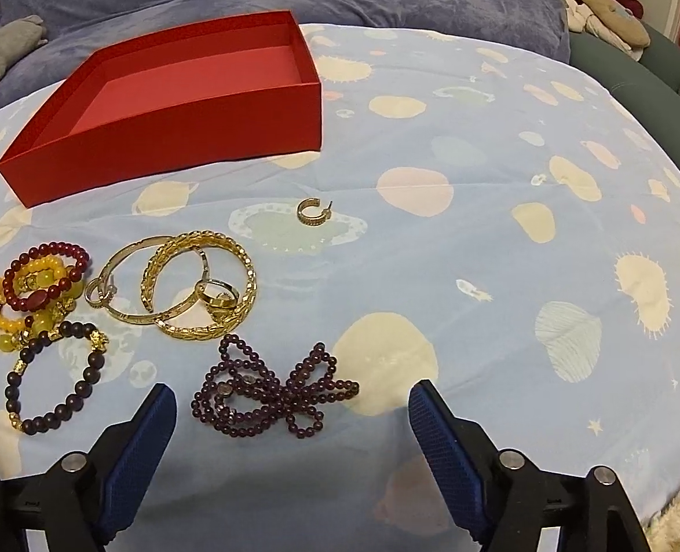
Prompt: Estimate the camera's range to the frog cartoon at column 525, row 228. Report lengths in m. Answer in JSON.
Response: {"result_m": null}

Prompt: At which pixel can you see the empty red box, and how far away, in m? Answer in JSON.
Response: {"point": [182, 104], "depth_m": 0.177}

Prompt: The spot at column 176, row 28 nearer to the lens than the spot at column 142, row 282? Answer in JSON.
Response: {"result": false}

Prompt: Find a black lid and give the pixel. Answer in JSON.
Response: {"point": null}

Prompt: Estimate the depth separation of the spot at column 399, row 238 relative to the spot at column 271, row 490. Report lengths in m. Answer in JSON.
Response: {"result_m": 0.073}

